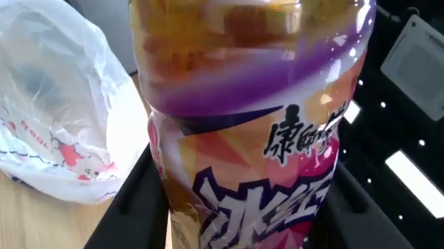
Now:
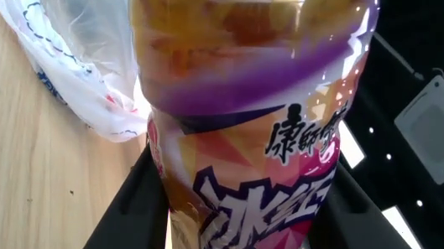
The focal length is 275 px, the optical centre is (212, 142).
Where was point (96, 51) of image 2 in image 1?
[65, 114]
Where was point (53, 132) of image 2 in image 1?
[39, 224]
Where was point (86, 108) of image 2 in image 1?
[64, 191]
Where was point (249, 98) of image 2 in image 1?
on the gripper
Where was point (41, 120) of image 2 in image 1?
[26, 220]
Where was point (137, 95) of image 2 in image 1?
[110, 148]
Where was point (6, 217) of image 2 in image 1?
out of view
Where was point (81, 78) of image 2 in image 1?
[50, 172]
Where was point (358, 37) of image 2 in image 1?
on the gripper
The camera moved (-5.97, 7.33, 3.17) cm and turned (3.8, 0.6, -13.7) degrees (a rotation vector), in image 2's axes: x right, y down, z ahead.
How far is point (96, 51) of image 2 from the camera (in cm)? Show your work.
Same point in image 1: (65, 114)
Lens distortion: small
Corrected for the turn = (65, 114) rotated by (-3.8, -0.6, 13.7) degrees = (71, 98)
Parallax in y = 98 - 51 = 47 px
Pixels from centre = 98 - 142 = -44 px
Depth = (focal length * move down - pixels from centre * move ahead) / parallax = (275 * 7.33 - (-44) * 3.17) / 47 = (2015.75 - (-139.48)) / 47 = 2155.23 / 47 = 45.9 cm
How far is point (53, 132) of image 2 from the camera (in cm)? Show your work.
Same point in image 1: (39, 224)
Lens distortion: small
Corrected for the turn = (39, 224) rotated by (-3.8, -0.6, 13.7) degrees = (15, 200)
Parallax in y = 200 - 132 = 68 px
Pixels from centre = 200 - 142 = 58 px
Depth = (focal length * move down - pixels from centre * move ahead) / parallax = (275 * 7.33 - 58 * 3.17) / 68 = (2015.75 - 183.86) / 68 = 1831.89 / 68 = 26.9 cm
